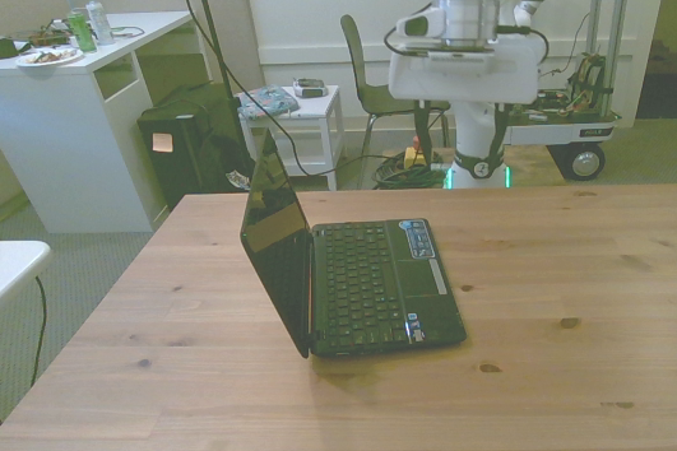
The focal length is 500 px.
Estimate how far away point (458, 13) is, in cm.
59.4
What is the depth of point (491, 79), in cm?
63.9
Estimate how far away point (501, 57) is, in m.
0.629
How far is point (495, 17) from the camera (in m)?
0.607
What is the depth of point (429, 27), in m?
0.615
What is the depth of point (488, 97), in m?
0.649
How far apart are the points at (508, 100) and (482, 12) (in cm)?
11.3
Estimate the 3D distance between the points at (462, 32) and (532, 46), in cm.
9.0
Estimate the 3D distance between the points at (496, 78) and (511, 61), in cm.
2.7
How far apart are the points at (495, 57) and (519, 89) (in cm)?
5.1
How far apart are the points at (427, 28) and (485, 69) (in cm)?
8.9
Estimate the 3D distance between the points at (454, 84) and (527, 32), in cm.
10.9
